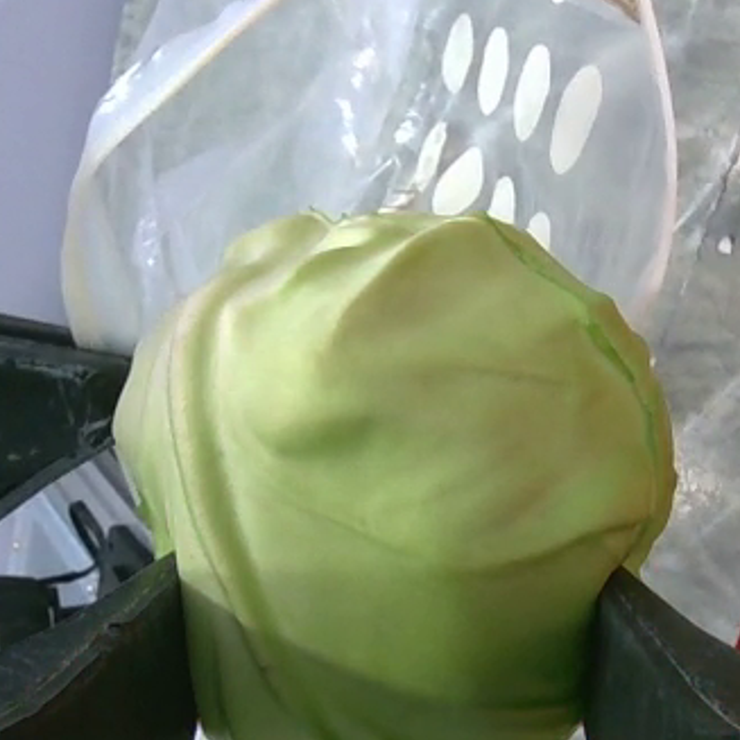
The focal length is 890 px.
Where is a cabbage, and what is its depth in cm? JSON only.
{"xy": [397, 435], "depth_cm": 11.5}
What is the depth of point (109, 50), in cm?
64.5
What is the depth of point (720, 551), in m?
0.279
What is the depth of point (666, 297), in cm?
29.2
